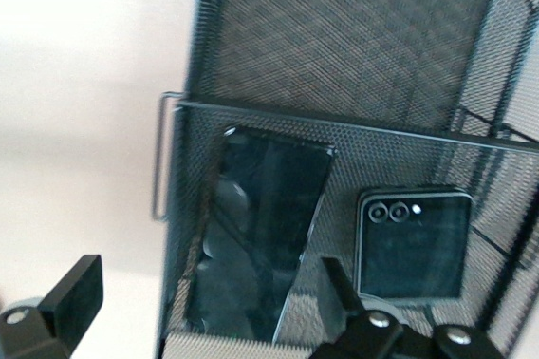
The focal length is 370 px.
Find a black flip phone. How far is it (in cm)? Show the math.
Pixel: (413, 245)
Opposite edges: (356, 242), (466, 248)
Size in pixels = √((466 − 356)² + (248 − 242)²) = 110 px
True size ≈ 7.3 cm
Depth = focal length × true size ÷ size in pixels = 370 × 7.3 ÷ 110 = 24.6 cm
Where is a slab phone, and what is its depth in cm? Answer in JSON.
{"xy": [254, 236], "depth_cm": 25.3}
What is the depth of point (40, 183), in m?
0.39
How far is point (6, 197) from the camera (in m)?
0.40
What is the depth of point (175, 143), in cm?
22.7
